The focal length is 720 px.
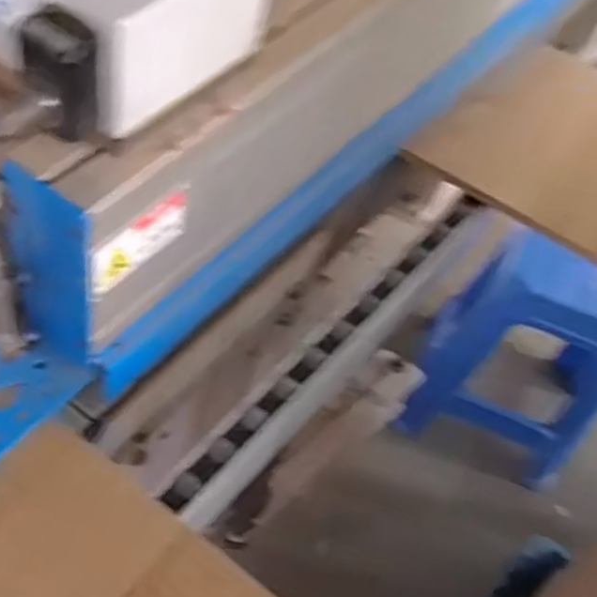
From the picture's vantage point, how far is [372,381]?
117.6 cm

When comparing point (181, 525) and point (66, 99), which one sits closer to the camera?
point (66, 99)

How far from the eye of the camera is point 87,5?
0.460 m

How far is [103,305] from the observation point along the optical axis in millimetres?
542

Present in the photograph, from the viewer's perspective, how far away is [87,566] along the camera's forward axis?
1.701 feet

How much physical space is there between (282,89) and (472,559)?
117.2 cm

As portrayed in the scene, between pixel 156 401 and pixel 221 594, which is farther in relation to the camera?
pixel 156 401

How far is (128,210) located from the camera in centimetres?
50.3

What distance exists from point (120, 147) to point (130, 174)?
19 mm

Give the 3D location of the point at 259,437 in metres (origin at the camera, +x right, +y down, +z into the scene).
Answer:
(-0.037, 0.132, 0.681)

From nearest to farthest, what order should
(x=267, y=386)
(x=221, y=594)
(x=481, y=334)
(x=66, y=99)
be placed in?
(x=66, y=99) < (x=221, y=594) < (x=267, y=386) < (x=481, y=334)

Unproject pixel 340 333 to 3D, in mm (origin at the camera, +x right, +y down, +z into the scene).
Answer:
(39, 40, 773)

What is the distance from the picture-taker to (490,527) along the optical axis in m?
1.493

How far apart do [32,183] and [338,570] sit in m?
1.285

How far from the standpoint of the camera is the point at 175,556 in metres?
0.549

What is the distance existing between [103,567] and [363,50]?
0.490 meters

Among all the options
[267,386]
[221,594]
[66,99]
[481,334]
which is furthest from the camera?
[481,334]

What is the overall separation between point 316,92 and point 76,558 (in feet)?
1.408

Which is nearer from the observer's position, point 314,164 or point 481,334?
point 314,164

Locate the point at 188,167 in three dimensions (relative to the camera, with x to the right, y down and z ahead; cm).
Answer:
(-8.2, -9.1, 53.9)

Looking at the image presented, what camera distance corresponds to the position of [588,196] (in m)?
1.011

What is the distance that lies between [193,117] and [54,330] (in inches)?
7.69

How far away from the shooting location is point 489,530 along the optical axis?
4.897 ft
